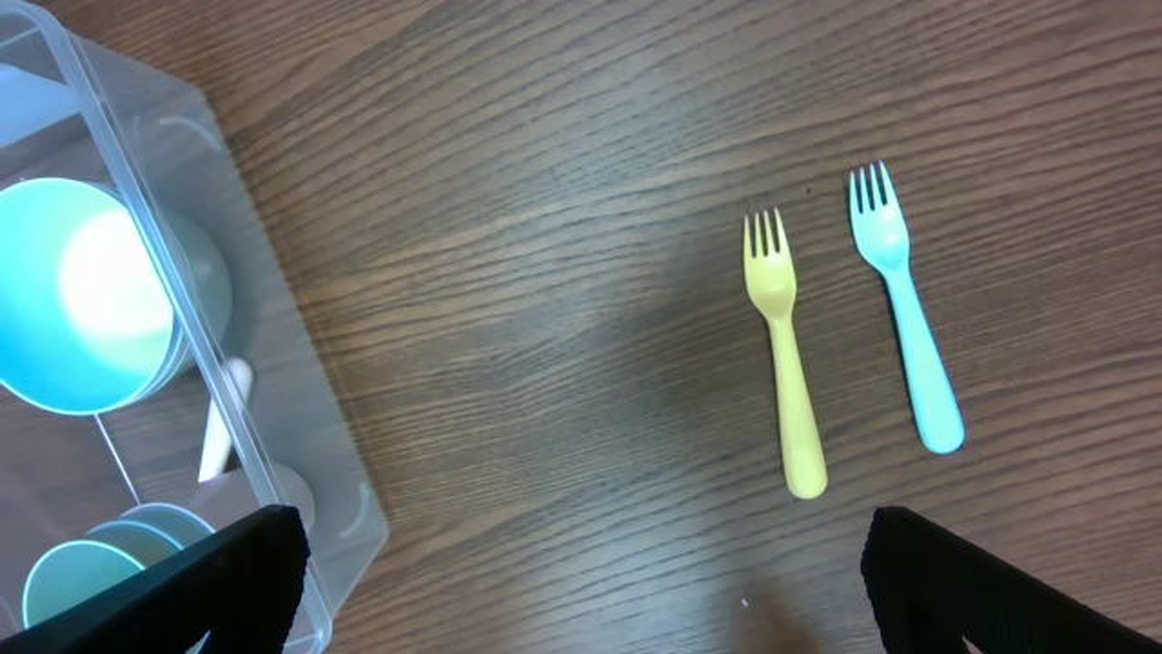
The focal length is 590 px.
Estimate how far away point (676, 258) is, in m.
0.322
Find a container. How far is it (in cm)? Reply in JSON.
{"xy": [106, 124], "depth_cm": 24.4}
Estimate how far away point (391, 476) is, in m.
0.363
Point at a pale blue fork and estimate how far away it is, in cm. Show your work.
Pixel: (877, 217)
Edge pixels: (861, 167), (944, 453)
Apparent size = √((944 - 861)² + (453 - 167)²) = 298 px
Physical size ≈ 15.8 cm
Depth = focal length · physical size / apparent size = 590 · 15.8 / 298 = 31.3 cm
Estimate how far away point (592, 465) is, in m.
0.345
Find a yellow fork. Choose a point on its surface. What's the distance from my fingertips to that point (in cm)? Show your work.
Where the fingertips would meet: pixel (574, 541), depth ≈ 9.5 cm
Yellow fork: pixel (772, 287), depth ≈ 30.9 cm
Forward = object depth - fingertip depth = 30.9 - 9.5 = 21.4 cm
Right of the fingertips ≈ 10.3 cm
Down from the fingertips ≈ -5.4 cm
Straight-line distance = √(forward² + right² + down²) = √(21.4² + 10.3² + (-5.4)²) = 24.4 cm
